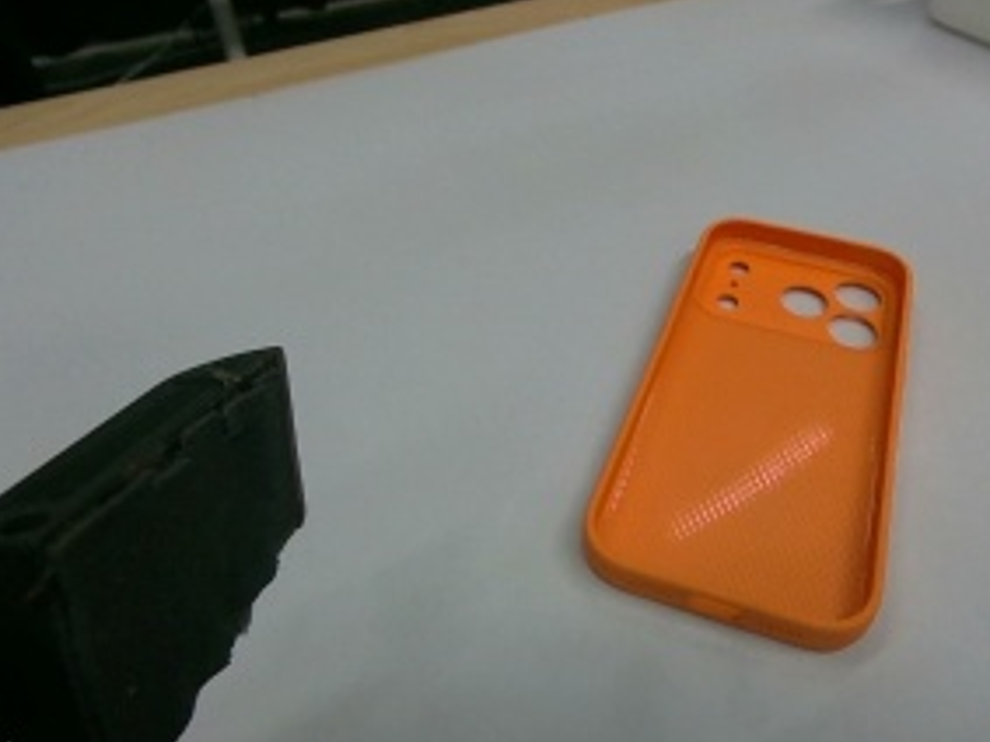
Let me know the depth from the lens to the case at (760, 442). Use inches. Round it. 9 inches.
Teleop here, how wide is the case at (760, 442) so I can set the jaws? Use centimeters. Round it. 8 centimeters.
